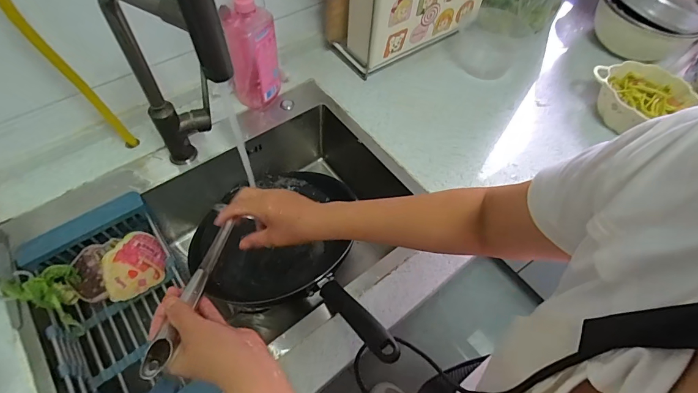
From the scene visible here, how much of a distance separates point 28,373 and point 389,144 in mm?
665

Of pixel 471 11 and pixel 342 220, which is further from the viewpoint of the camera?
pixel 471 11

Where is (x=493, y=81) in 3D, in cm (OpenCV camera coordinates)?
(34.2, -27.5, 87.5)

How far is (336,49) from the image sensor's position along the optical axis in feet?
2.89

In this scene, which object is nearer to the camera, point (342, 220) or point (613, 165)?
point (613, 165)

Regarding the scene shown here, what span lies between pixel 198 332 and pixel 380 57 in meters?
0.67

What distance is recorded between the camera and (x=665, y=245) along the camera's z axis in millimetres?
207

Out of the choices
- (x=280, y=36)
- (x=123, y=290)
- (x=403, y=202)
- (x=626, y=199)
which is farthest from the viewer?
(x=280, y=36)

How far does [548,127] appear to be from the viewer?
0.82 meters

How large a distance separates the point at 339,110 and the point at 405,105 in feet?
0.49

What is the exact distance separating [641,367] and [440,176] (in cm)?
54.1

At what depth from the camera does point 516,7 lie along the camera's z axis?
36.27 inches

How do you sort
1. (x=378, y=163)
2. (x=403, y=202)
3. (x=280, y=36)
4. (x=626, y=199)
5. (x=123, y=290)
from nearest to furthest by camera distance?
(x=626, y=199)
(x=403, y=202)
(x=123, y=290)
(x=378, y=163)
(x=280, y=36)

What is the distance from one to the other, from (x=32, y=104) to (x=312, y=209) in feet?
1.69

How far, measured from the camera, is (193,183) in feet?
2.57

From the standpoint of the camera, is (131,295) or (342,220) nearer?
(342,220)

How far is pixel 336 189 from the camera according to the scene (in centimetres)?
84.4

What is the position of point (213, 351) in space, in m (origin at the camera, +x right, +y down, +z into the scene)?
(-0.125, 0.141, 0.354)

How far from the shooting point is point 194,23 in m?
0.37

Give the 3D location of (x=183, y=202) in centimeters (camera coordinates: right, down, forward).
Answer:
(-35.3, 1.2, 80.3)

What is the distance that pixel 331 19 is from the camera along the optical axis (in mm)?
802

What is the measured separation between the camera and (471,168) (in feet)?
2.40

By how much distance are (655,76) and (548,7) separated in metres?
0.29
